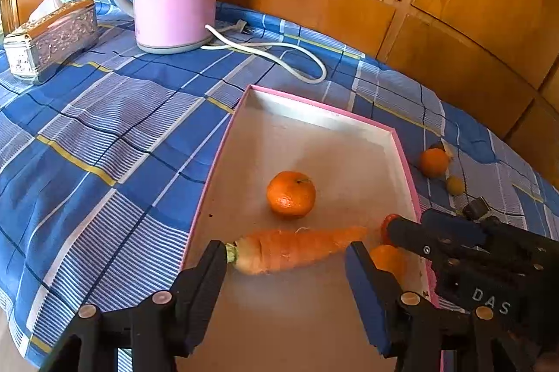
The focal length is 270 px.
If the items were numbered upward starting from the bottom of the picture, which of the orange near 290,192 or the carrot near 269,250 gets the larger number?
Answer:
The orange.
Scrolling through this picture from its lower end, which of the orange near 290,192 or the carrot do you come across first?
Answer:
The carrot.
